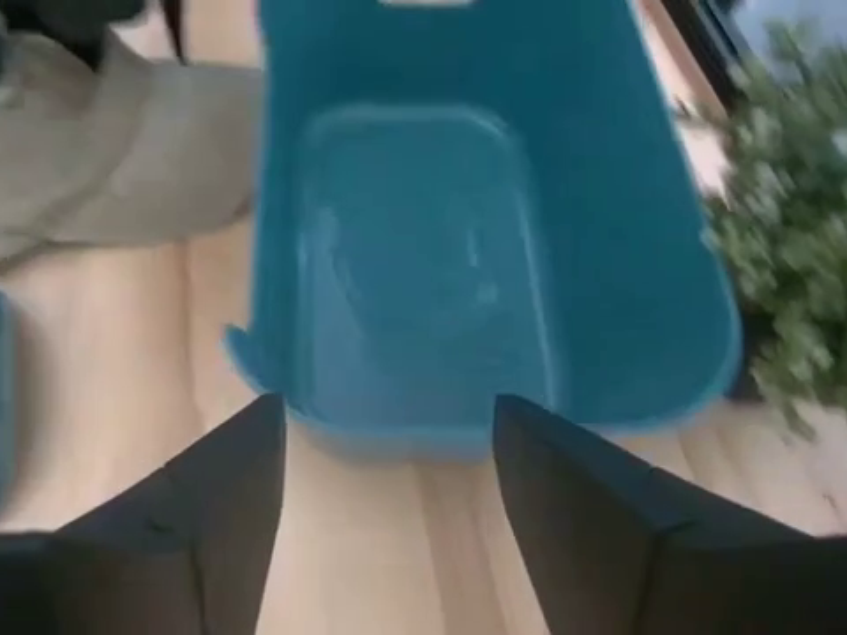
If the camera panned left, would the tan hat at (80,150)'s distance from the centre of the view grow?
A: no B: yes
A
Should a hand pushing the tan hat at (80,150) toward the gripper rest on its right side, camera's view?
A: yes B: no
B
